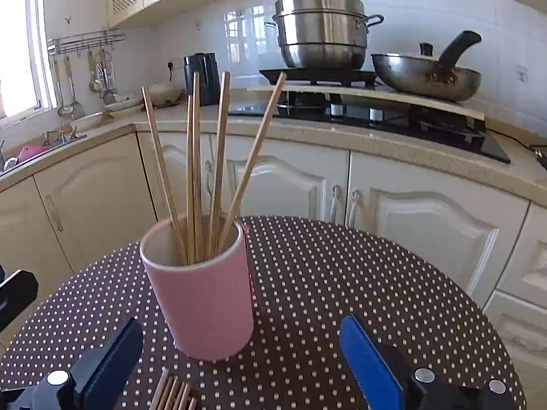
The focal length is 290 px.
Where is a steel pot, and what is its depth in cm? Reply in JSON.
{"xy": [323, 29], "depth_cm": 59.9}
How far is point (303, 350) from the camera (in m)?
0.246
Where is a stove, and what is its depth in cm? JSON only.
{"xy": [426, 119], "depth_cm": 61.4}
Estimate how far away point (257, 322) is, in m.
0.281
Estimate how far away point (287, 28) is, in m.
0.650
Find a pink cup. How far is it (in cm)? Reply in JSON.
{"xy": [205, 299], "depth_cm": 20.3}
